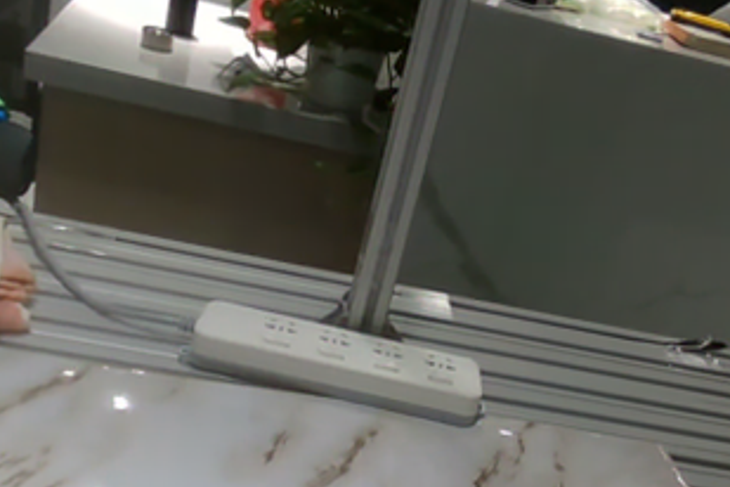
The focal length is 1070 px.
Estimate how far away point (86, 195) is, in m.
2.179
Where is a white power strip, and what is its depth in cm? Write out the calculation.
Position in the image: (296, 353)
Edges: (195, 331), (481, 393)
Apparent size = sqrt((481 - 195)**2 + (393 - 331)**2) = 293 px
Real size ~ 22.0 cm
Depth = focal length * real size / apparent size = 1070 * 22.0 / 293 = 80.3 cm
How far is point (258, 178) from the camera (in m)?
2.153
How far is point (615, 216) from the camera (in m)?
2.024
